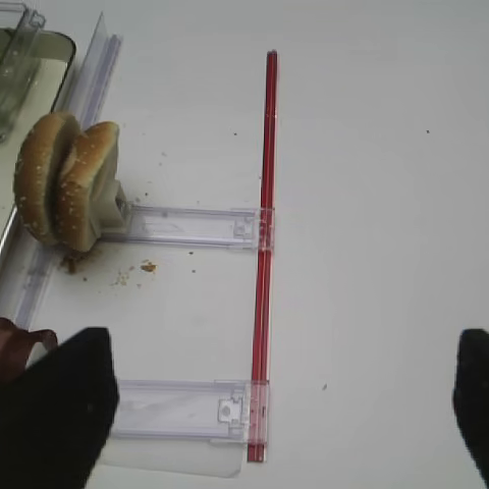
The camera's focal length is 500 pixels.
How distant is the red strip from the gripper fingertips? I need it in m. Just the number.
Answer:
0.242
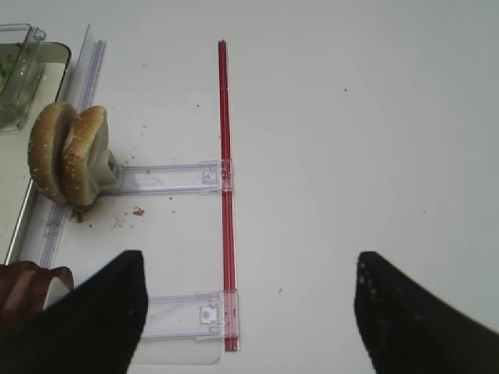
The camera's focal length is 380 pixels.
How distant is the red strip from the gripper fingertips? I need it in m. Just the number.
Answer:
0.251
